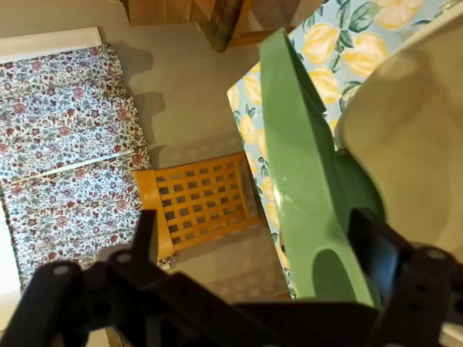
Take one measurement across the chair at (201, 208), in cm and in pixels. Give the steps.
Real size ≈ 37.4 cm
Endpoints: (189, 164), (210, 239)
Apparent size = √((210 − 189)² + (239 − 164)²) = 78 px
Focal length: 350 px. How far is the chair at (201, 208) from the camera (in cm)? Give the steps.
Distance = focal length × real size ÷ apparent size = 350 × 37.4 ÷ 78 = 167.8 cm
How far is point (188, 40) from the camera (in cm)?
195.5
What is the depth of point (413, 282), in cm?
9.4
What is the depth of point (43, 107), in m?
1.656
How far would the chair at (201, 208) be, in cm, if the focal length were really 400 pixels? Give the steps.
Distance = focal length × real size ÷ apparent size = 400 × 37.4 ÷ 78 = 191.8 cm
